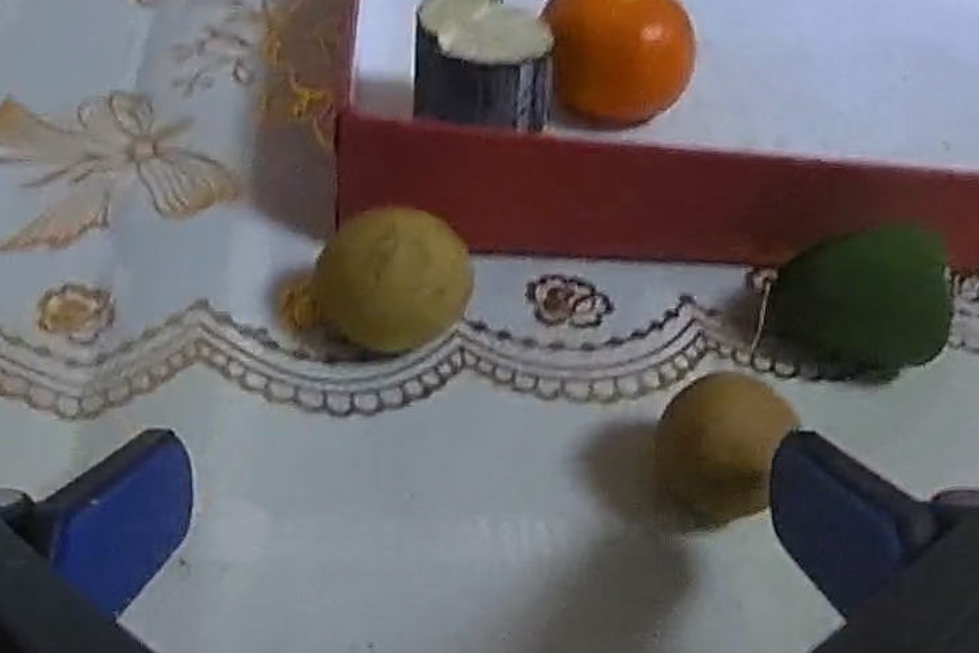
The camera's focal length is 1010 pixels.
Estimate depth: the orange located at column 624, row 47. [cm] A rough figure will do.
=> 26 cm
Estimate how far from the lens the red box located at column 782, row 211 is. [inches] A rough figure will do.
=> 9 in
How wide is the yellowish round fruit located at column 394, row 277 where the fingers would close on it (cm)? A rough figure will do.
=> 3 cm
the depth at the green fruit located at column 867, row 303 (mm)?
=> 196 mm
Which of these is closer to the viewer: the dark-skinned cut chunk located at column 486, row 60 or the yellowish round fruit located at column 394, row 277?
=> The yellowish round fruit
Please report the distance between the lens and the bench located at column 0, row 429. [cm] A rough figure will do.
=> 17 cm
